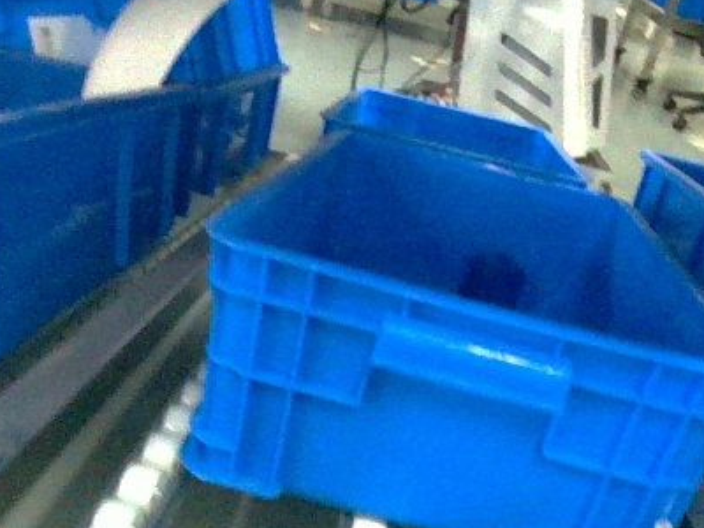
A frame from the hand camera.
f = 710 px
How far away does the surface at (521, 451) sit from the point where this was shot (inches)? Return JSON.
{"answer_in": 16.3}
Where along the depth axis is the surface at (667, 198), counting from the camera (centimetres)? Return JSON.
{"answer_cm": 104.2}
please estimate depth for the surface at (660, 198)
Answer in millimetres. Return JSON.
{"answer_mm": 1064}
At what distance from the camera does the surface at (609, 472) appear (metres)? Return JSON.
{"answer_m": 0.405}
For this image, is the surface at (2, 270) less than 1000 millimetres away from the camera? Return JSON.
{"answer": true}
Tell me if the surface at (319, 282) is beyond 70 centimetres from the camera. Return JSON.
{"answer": false}
